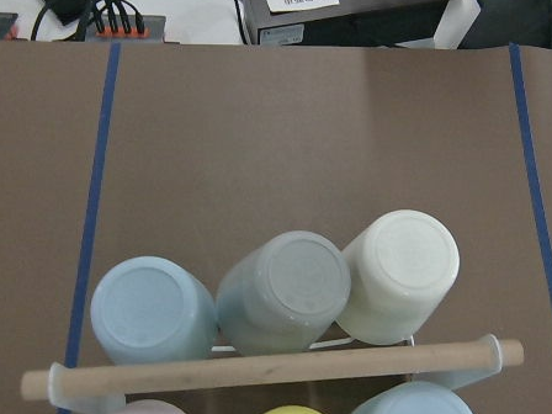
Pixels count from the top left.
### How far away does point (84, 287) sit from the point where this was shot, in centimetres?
about 47.0 cm

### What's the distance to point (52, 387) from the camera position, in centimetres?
about 26.9 cm

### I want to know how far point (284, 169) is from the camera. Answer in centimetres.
about 51.7 cm

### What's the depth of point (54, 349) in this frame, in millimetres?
about 450 mm

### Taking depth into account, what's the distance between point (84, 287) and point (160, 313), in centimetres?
about 18.8 cm

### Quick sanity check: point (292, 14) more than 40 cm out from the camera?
yes

